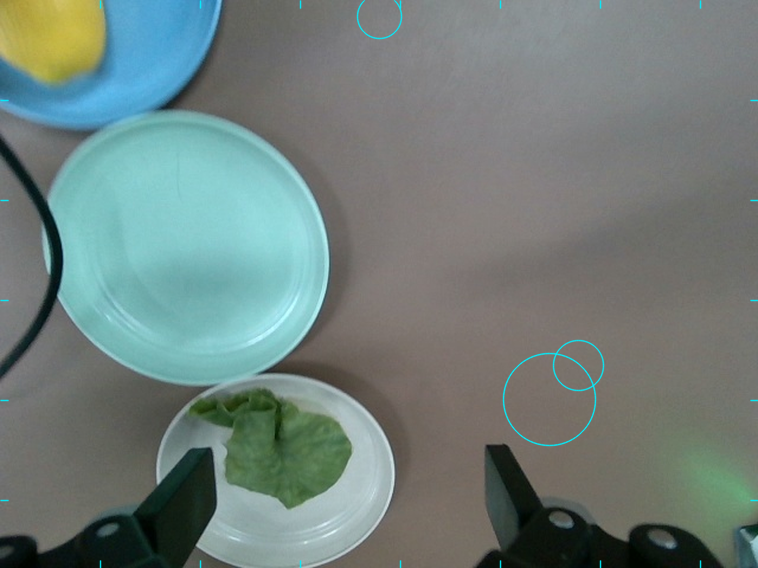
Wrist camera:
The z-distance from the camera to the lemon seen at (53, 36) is eleven inches.
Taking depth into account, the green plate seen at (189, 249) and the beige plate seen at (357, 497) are ten inches apart.
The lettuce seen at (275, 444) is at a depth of fifteen inches.
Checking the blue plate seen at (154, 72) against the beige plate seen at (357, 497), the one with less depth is the blue plate.
